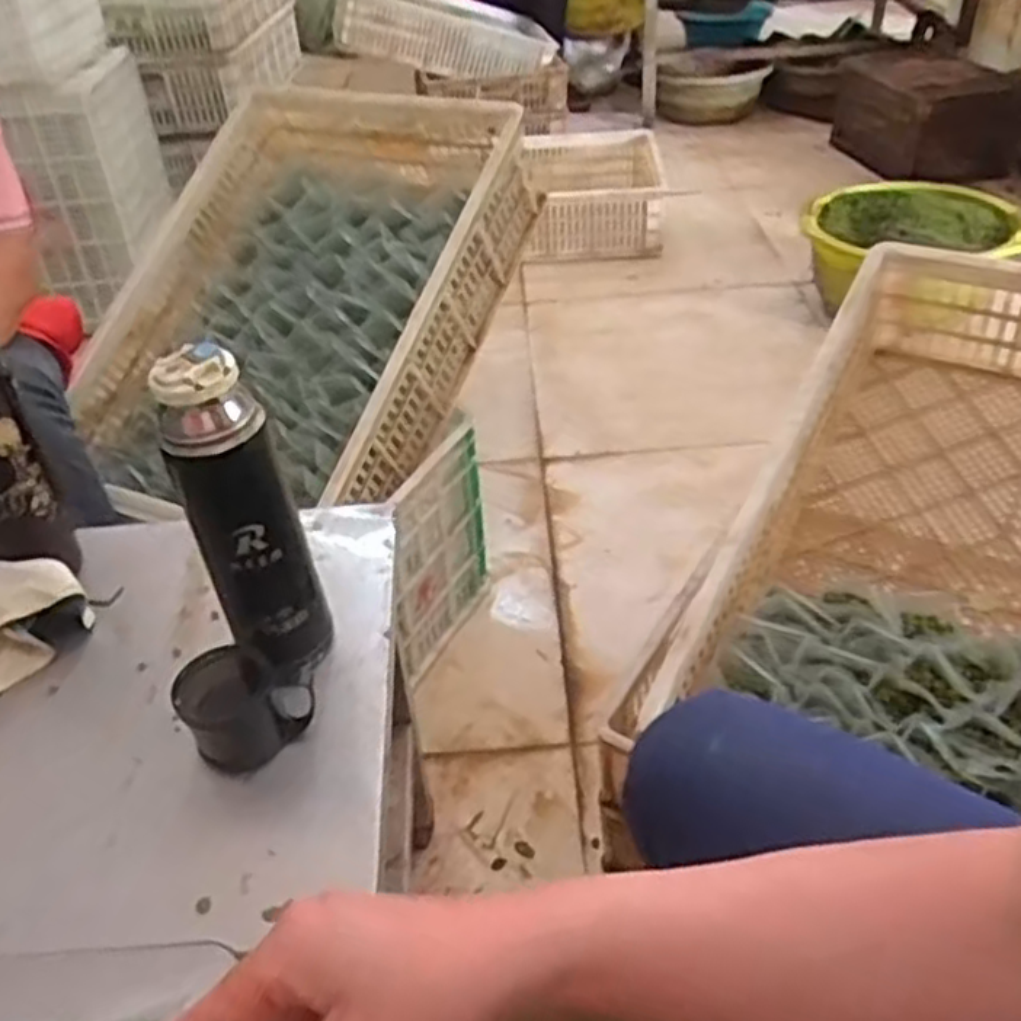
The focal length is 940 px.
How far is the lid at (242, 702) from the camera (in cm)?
60.3
